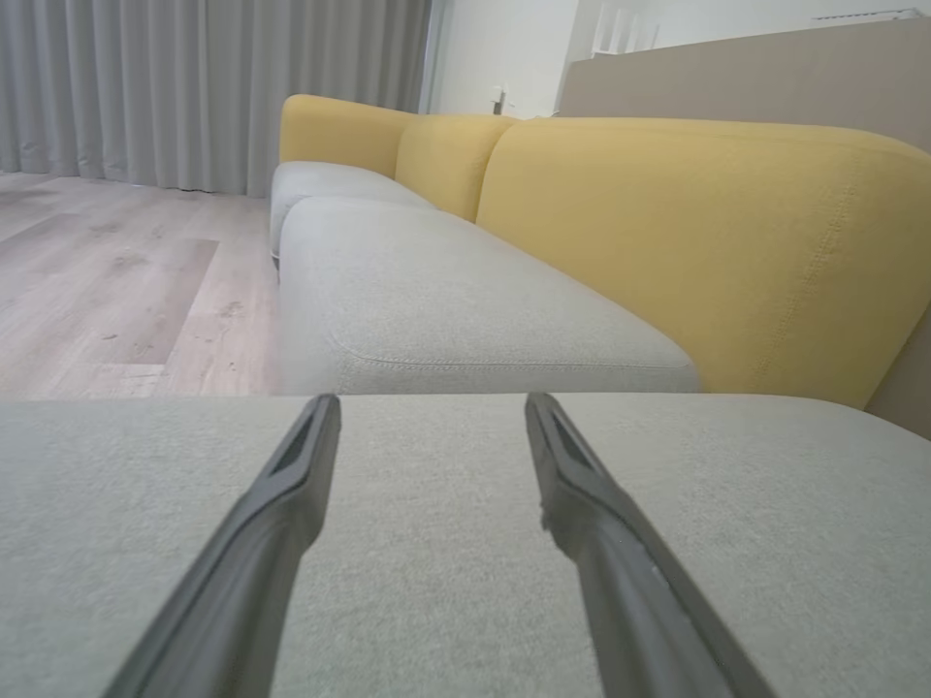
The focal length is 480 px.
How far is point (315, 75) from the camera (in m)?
3.003
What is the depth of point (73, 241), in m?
1.729
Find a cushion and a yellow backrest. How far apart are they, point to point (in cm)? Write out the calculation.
Cushion: at (423, 311), depth ≈ 60.2 cm
Yellow backrest: at (763, 234), depth ≈ 64.7 cm
Difference across the image ≈ 48.6 cm
Depth difference = 64.7 − 60.2 = 4.5 cm
Distance = √(difference across the image² + depth difference²) = √(48.6² + 4.5²) = 48.8 cm
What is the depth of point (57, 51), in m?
2.568
